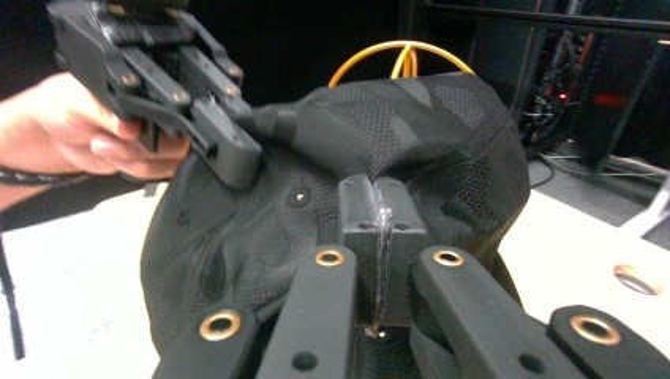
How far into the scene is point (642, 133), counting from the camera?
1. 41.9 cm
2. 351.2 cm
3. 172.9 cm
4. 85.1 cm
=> 3
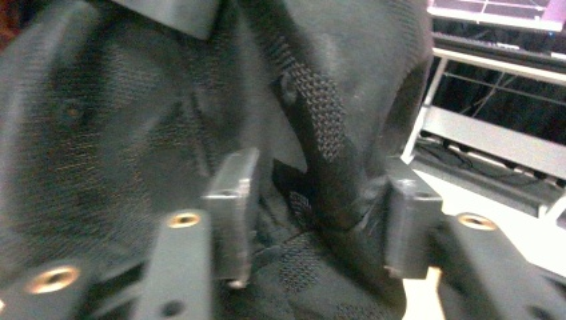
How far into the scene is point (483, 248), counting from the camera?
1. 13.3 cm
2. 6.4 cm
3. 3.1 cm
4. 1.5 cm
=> 2
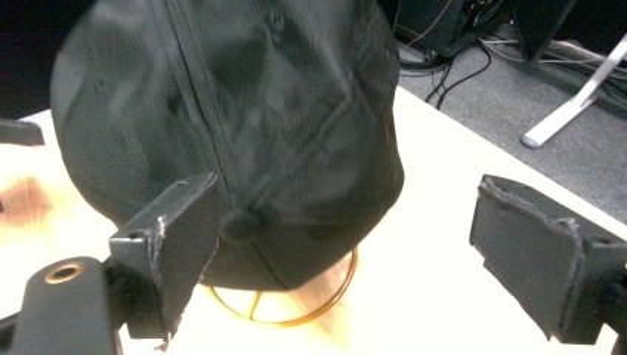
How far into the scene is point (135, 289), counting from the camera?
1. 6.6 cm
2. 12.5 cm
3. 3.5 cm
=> 1
